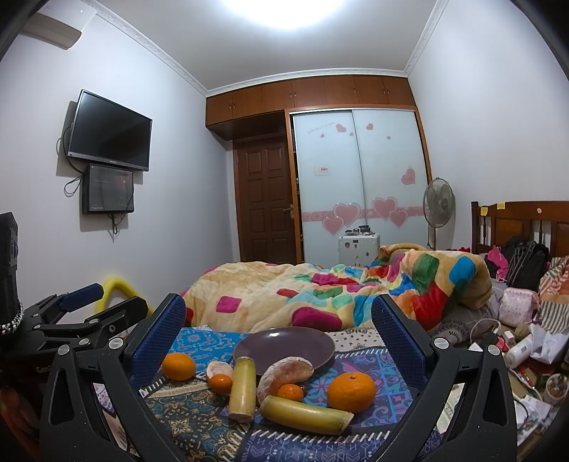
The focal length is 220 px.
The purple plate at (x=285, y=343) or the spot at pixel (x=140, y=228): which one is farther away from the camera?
The spot at pixel (x=140, y=228).

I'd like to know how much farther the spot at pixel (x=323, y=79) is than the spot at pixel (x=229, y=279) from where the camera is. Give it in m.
1.11 m.

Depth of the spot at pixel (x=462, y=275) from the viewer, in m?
0.50 m.

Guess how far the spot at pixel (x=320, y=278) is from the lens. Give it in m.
1.13 m.

